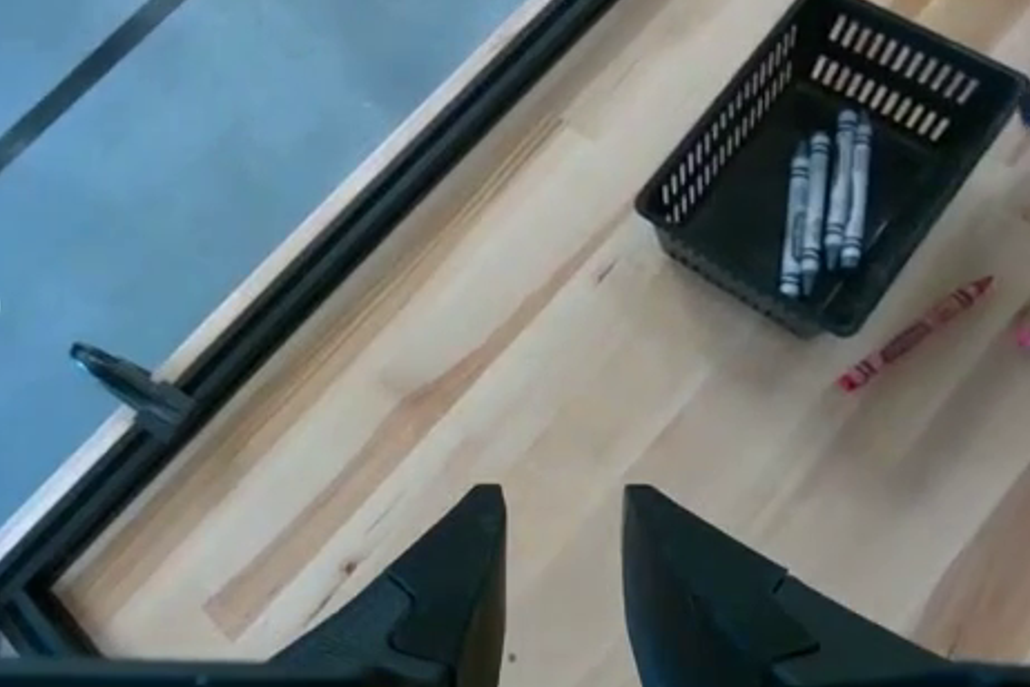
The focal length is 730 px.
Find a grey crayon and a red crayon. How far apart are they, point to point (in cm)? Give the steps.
Grey crayon: at (852, 244), depth ~ 35.6 cm
Red crayon: at (957, 302), depth ~ 34.8 cm
Offset in the image plane ~ 5.6 cm
Depth offset = 35.6 - 34.8 = 0.8 cm
Total distance = sqrt(offset in the image plane**2 + depth offset**2) = sqrt(5.6**2 + 0.8**2) = 5.7 cm
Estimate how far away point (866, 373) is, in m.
0.35
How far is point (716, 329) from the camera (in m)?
0.36
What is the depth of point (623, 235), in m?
0.38
